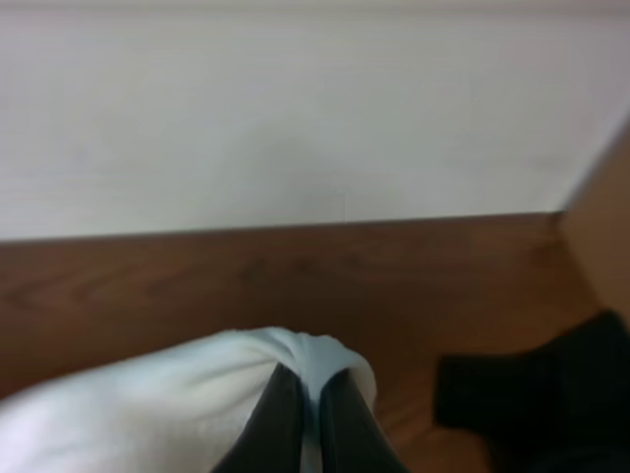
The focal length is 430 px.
Q1. Compute the depth of pixel x=79, y=72 in camera coordinates.
(A) 24cm
(B) 66cm
(C) 33cm
(D) 47cm
A1. (D) 47cm

Q2. Compute the depth of pixel x=280, y=150 in camera coordinates.
(A) 59cm
(B) 28cm
A2. (A) 59cm

Q3. Compute the depth of pixel x=499, y=404 in camera coordinates.
(A) 55cm
(B) 79cm
A3. (A) 55cm

Q4. Compute the depth of pixel x=12, y=377 in camera coordinates.
(A) 54cm
(B) 12cm
(C) 114cm
(D) 25cm
A4. (A) 54cm

Q5. Compute the depth of pixel x=571, y=397 in camera coordinates.
(A) 54cm
(B) 26cm
A5. (A) 54cm

Q6. Compute the depth of pixel x=570, y=361 in camera coordinates.
(A) 59cm
(B) 127cm
A6. (A) 59cm

